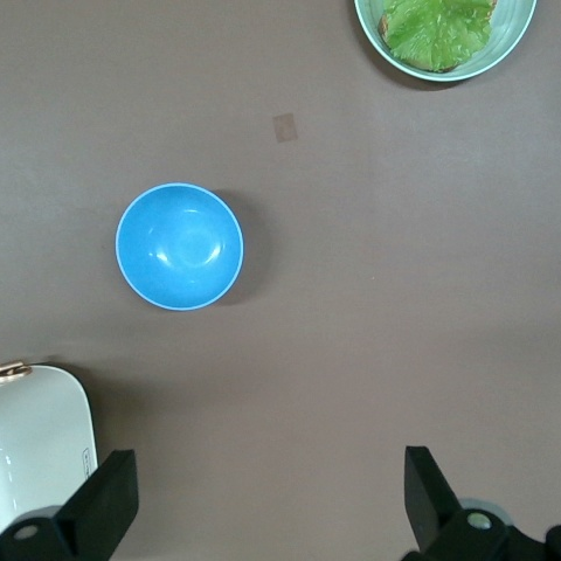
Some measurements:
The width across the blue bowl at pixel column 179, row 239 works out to 5in.
